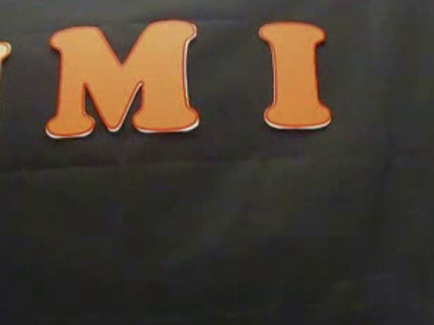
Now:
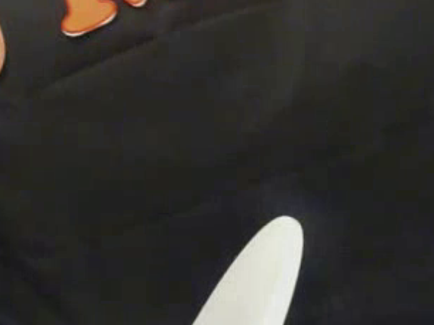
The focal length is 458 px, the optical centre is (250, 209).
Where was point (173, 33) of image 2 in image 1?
[131, 165]
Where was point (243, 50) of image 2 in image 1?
[181, 197]
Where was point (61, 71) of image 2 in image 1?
[31, 163]
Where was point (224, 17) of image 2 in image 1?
[177, 164]
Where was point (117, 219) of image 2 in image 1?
[29, 300]
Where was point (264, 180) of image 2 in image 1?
[166, 313]
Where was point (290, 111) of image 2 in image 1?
[200, 259]
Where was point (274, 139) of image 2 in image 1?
[179, 279]
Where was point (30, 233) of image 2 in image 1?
out of view
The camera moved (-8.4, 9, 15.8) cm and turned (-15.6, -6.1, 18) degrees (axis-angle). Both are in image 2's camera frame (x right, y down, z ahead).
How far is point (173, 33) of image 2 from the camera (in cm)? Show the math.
Same point in image 1: (131, 165)
Lens distortion: too large to triangulate
Depth by eye ~ 87.6 cm
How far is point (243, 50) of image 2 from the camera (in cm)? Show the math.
Same point in image 1: (181, 197)
Lens distortion: too large to triangulate
Depth by eye ~ 88.8 cm
